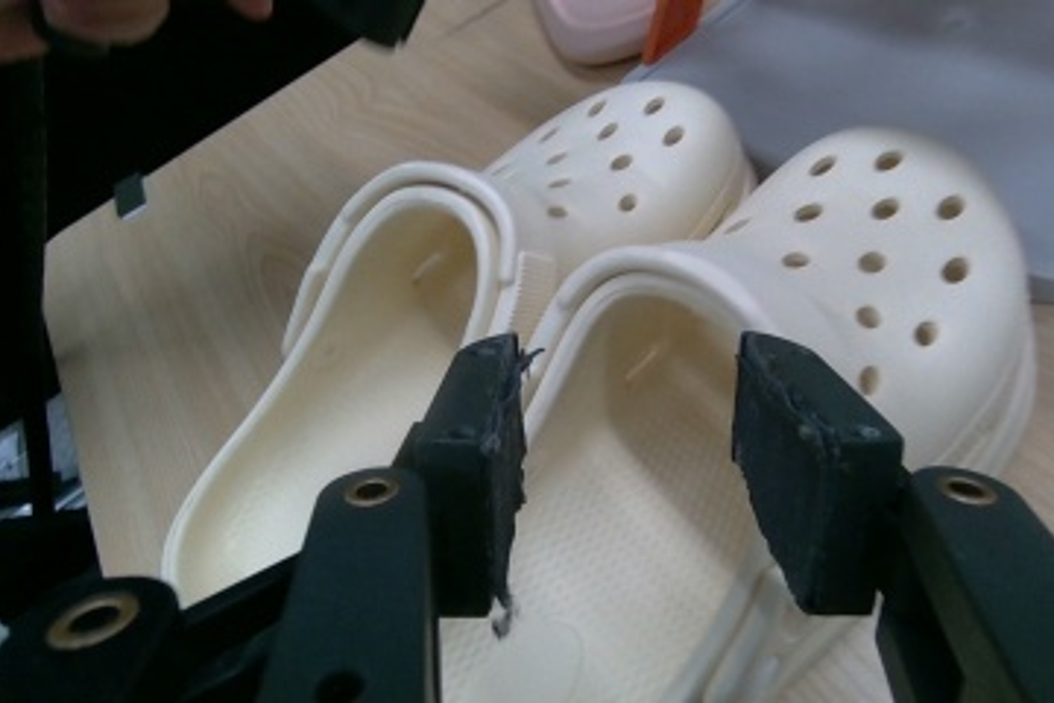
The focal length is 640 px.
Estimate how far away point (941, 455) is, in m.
0.16
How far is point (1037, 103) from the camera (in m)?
0.26
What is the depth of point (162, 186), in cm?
43.7
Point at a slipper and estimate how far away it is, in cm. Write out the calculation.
Pixel: (604, 203)
Edge pixels: (218, 454), (693, 88)
Size in the image = √((693 − 218)² + (454 − 88)²) = 600 px
Actual size ≈ 21.3 cm
Distance from the camera = focal length × actual size / size in the image = 640 × 21.3 / 600 = 22.7 cm
